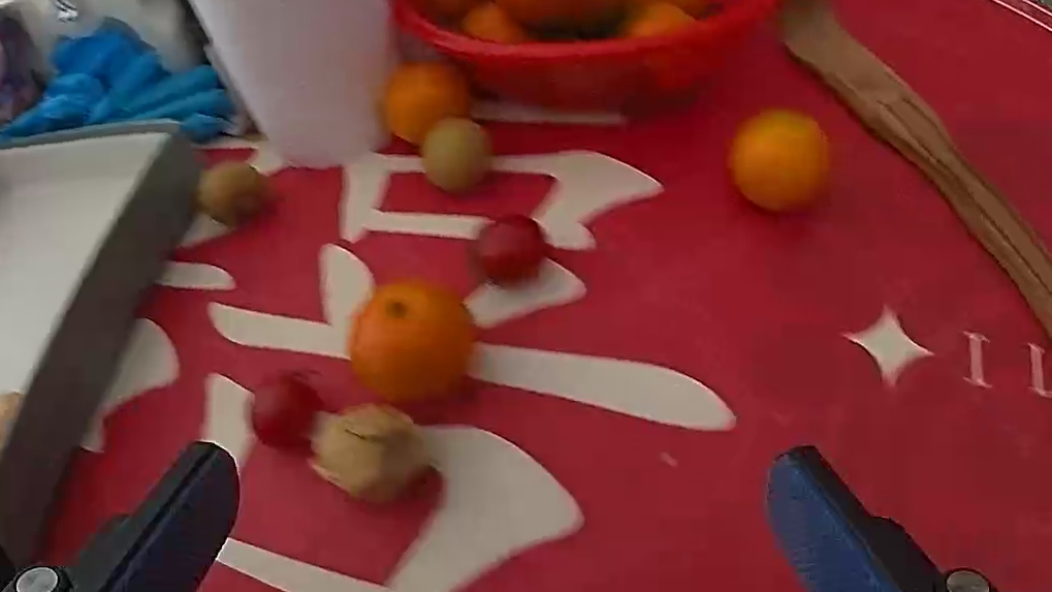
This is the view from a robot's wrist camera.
If the image is cropped to the columns between its left edge and the orange at (415, 330)'s center, is the long wooden back scratcher's center inside the crop?
[A] no
[B] yes
[A]
If the long wooden back scratcher started tipping sideways toward the orange at (415, 330), which side of the long wooden back scratcher, right or left as the camera sees it, would need a brace?
[A] right
[B] left
[B]
With y measured upward from the image's bottom edge, which of the small brown fruit at (454, 148) or the orange at (415, 330) comes first when sorting by y ascending?
[A] the orange
[B] the small brown fruit
[A]
